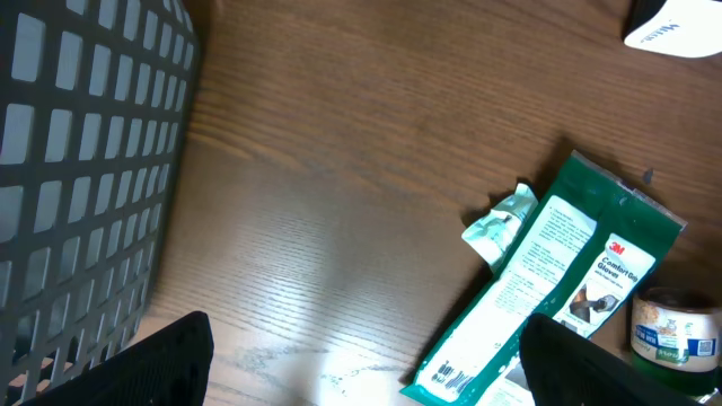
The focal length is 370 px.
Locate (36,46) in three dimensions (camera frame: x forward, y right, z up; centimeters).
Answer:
(15.3, -13.7, 6.6)

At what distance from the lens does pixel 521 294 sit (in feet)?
1.143

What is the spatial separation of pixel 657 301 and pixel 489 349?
17.9 centimetres

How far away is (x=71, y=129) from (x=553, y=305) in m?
0.395

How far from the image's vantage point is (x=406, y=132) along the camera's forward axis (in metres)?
0.367

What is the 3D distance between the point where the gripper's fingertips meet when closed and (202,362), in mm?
42

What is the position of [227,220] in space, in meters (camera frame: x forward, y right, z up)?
(0.379, -0.139, -0.018)

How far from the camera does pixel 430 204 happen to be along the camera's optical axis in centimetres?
37.7

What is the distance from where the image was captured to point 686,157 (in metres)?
0.371

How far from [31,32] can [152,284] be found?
29.0cm

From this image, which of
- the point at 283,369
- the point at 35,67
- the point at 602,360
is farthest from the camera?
the point at 283,369

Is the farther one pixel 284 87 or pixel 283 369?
pixel 283 369

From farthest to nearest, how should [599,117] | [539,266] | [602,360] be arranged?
1. [599,117]
2. [539,266]
3. [602,360]

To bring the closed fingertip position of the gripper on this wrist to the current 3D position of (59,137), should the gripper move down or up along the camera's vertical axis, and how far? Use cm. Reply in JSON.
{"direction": "up", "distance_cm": 6.6}

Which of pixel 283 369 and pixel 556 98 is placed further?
pixel 283 369

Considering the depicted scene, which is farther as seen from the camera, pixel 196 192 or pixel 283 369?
pixel 283 369

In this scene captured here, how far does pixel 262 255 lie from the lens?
38.4 centimetres

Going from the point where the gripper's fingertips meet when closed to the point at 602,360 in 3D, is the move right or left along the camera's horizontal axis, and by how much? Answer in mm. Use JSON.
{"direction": "right", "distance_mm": 46}

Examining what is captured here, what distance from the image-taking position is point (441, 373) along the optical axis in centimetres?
38.2

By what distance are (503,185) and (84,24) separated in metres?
0.350

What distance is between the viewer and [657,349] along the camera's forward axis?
35.4cm

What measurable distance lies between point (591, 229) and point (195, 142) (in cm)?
39.1

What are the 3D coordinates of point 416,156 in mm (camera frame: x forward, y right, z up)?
(370, 55, 48)

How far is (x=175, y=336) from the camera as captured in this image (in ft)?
0.267

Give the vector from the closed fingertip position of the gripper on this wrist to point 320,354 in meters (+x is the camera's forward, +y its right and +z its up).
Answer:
(0.304, -0.044, -0.132)

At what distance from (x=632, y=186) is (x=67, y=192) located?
18.66 inches

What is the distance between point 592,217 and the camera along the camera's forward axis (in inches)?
13.26
